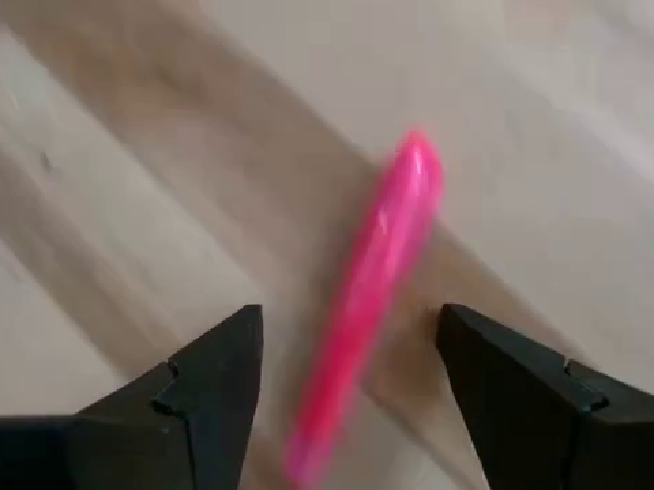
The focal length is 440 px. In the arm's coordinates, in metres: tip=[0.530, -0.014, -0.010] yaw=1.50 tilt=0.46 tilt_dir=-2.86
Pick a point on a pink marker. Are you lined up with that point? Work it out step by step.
Pink marker: at (369, 300)
Where the gripper would land: (357, 321)
Offset right in the picture ~ 0.004 m
Offset up in the picture ~ 0.005 m
Picture right, in the arm's axes = (cos(yaw), sin(yaw)) = (cos(1.50), sin(1.50)) = (0.071, 0.997)
Picture up, in the arm's axes = (-sin(yaw), cos(yaw)) = (-0.997, 0.071)
Move = offset right * picture right + offset up * picture up = 0.004 * (0.071, 0.997) + 0.005 * (-0.997, 0.071) = (-0.005, 0.004) m
Target = tip + move = (0.530, -0.014) + (-0.005, 0.004) = (0.525, -0.010) m
Distance to move = sqrt((-0.005)**2 + 0.004**2) = 0.006 m
Lined up (within 0.02 m)? 0.006 < 0.02, so yes
